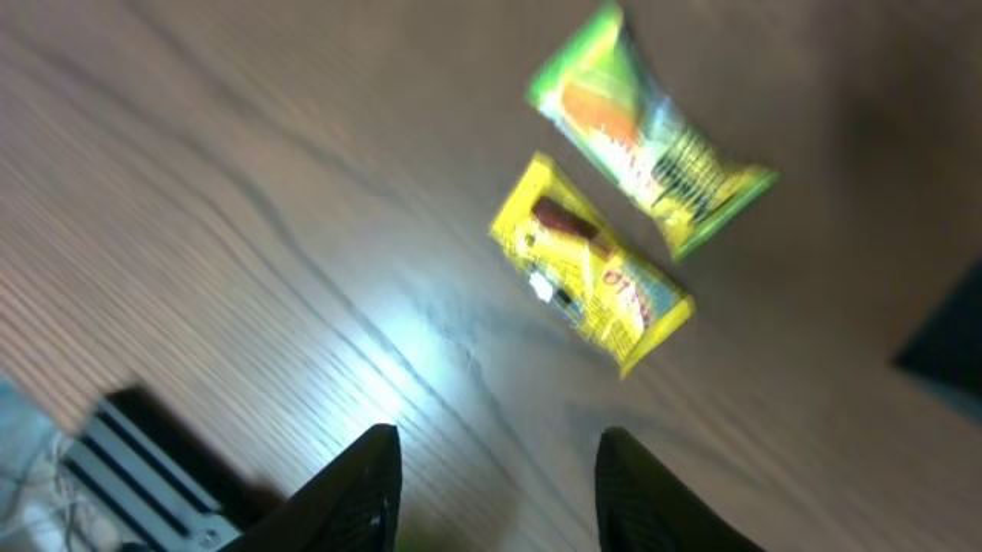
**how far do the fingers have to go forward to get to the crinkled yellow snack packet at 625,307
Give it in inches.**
Approx. 5.8 in.

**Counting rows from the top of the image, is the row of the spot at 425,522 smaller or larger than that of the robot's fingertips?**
Larger.

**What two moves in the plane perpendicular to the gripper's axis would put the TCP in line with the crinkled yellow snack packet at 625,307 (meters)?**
0.066 m to the right; 0.053 m down.

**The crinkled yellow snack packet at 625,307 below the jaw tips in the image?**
No.

